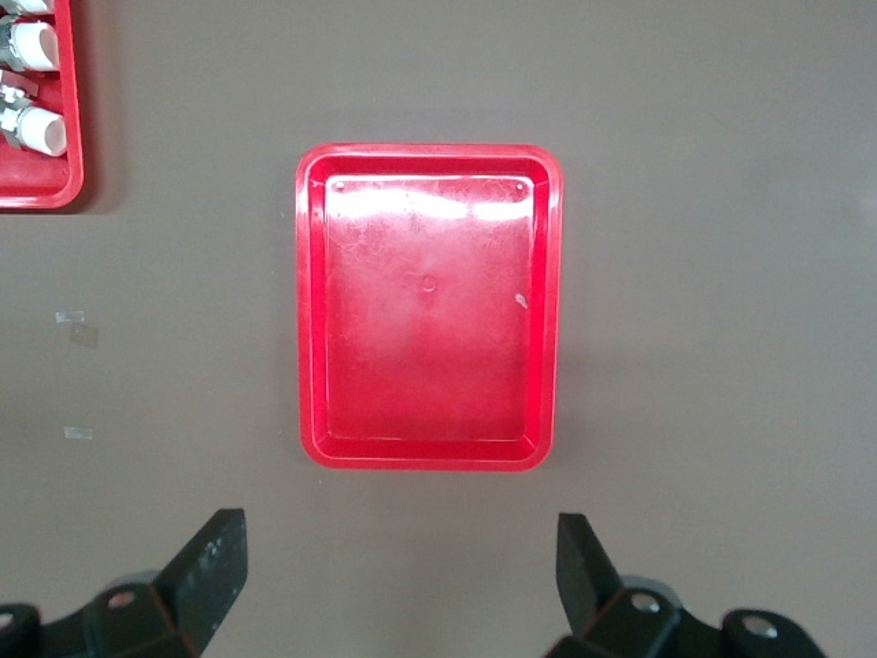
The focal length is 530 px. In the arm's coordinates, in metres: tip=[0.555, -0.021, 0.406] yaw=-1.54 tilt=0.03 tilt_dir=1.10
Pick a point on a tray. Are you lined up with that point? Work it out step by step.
Tray: at (426, 305)
Where the gripper would land: (437, 347)
Gap right in the picture ≈ -0.011 m
Gap up in the picture ≈ 0.045 m
Picture right, in the arm's axes = (cos(yaw), sin(yaw)) = (cos(-1.54), sin(-1.54)) = (0.031, -1.000)
Picture up, in the arm's axes = (-sin(yaw), cos(yaw)) = (1.000, 0.031)
Move = gap right × picture right + gap up × picture up = -0.011 × (0.031, -1.000) + 0.045 × (1.000, 0.031) = (0.045, 0.012) m
Target = tip + move = (0.555, -0.021) + (0.045, 0.012) = (0.600, -0.009) m
Distance to move = √(0.045² + 0.012²) = 0.047 m
Lined up (within 0.02 m)? 0.047 ≥ 0.02, so no
